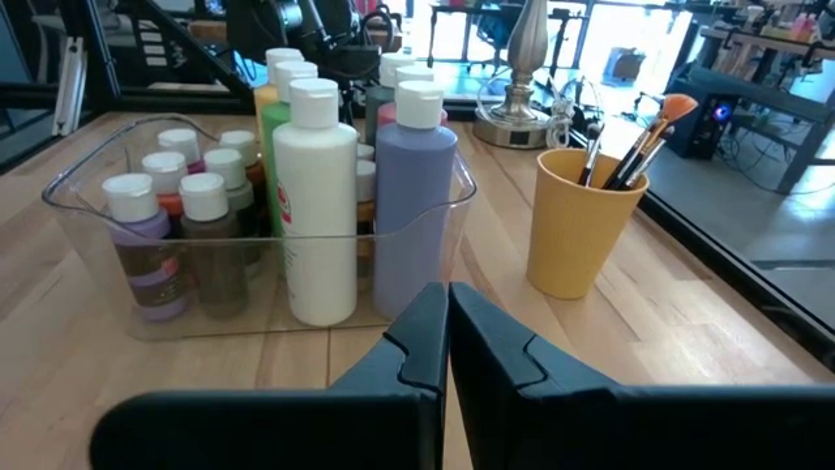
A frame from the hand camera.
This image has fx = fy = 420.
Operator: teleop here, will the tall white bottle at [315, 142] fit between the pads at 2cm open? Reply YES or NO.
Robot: NO
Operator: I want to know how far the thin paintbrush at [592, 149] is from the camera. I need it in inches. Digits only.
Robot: 13.4
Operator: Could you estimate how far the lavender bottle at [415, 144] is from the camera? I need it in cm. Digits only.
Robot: 24.2
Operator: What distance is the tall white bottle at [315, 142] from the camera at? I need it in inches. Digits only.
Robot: 9.0
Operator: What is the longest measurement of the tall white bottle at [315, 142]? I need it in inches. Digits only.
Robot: 6.4
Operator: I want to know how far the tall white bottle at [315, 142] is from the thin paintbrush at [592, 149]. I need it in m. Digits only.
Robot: 0.228
